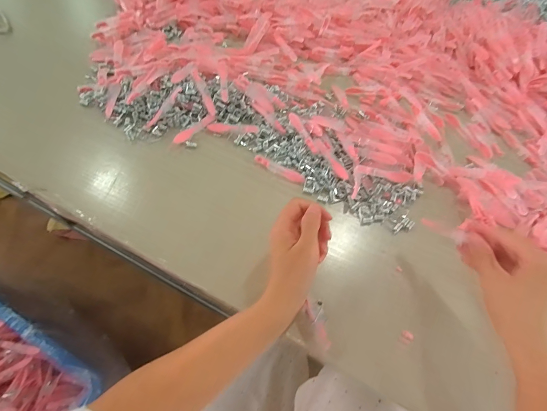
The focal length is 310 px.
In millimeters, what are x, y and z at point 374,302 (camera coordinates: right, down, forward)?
(115, 110, 352)

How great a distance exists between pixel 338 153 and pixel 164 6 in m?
0.44

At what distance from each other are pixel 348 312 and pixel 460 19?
0.64m

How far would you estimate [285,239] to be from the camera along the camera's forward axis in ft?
1.02

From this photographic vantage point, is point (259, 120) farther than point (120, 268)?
No

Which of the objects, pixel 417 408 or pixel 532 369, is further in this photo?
pixel 417 408

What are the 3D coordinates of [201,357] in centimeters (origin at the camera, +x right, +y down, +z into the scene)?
(-6.5, 13.7, 28.0)

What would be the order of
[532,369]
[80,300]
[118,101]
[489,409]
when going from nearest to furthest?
[532,369], [489,409], [118,101], [80,300]

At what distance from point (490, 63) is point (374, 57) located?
0.22 metres

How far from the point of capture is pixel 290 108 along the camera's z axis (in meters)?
0.50

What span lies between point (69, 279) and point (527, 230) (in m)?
1.27

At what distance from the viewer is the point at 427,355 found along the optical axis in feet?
1.06

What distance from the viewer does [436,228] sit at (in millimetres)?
403

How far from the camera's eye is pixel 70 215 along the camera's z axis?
386 millimetres

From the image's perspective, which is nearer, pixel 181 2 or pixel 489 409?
pixel 489 409

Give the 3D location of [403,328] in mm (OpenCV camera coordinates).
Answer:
(142, 135, 338)

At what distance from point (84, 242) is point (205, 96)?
3.184ft

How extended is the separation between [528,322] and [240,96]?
0.44 metres

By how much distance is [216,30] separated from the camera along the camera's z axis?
60.0 cm

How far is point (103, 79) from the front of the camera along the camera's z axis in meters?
0.49

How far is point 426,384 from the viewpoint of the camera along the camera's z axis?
1.027ft

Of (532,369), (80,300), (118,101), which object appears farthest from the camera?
(80,300)

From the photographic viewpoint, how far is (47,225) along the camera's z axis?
1.11 m
